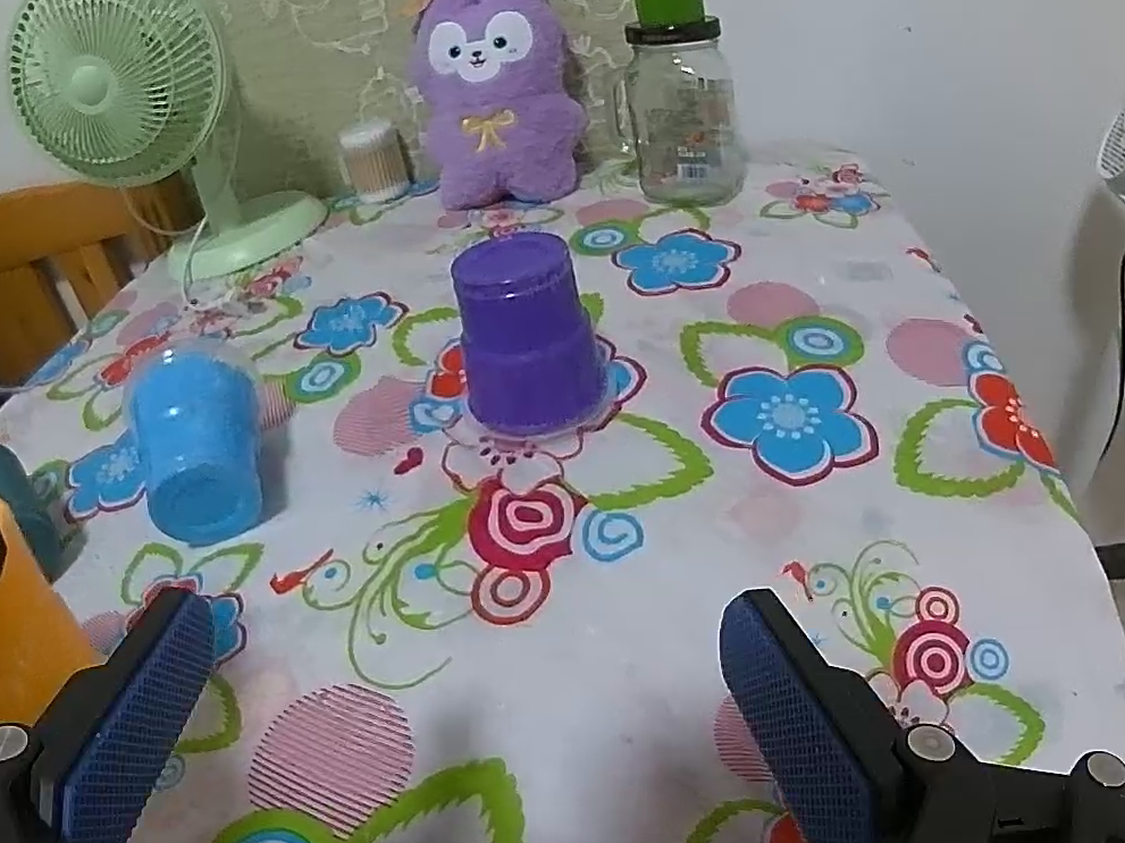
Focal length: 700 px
If the camera moved only as far as the blue cup seen at [190, 405] is away, would it still fall short of the fuzzy purple plush rabbit? Answer in JSON. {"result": "yes"}
If x increases rightward in the image, is the image x of the blue cup seen at [190, 405] minus the image x of the fuzzy purple plush rabbit negative or positive? Answer in JSON. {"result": "negative"}
Which way should a virtual pan shift the view, right or left, so that the blue cup seen at [190, 405] drifts toward the edge? Answer in JSON. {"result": "right"}
From a fixed spot the same distance from both, which of the fuzzy purple plush rabbit or the purple cup seen at [530, 344] would need less zoom to fill the frame? Answer in JSON. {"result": "the fuzzy purple plush rabbit"}
If the blue cup seen at [190, 405] and the fuzzy purple plush rabbit were moved into a crowded drawer, which would need the smaller clear patch, the blue cup seen at [190, 405] or the fuzzy purple plush rabbit? Answer in JSON. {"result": "the blue cup"}
